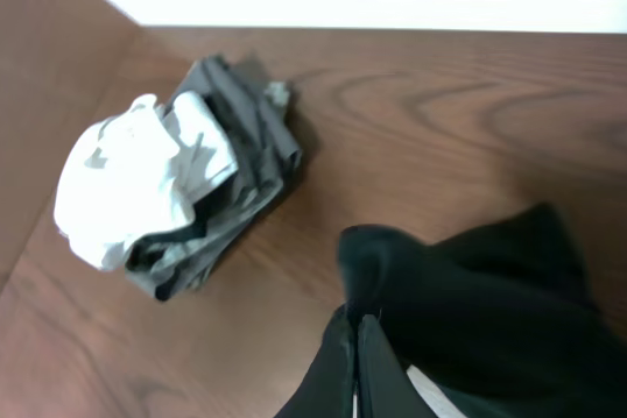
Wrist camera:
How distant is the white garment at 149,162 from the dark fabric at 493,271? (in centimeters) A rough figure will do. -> 37 cm.
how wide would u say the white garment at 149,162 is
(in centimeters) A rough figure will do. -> 23 cm.
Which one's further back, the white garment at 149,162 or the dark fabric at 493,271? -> The white garment.
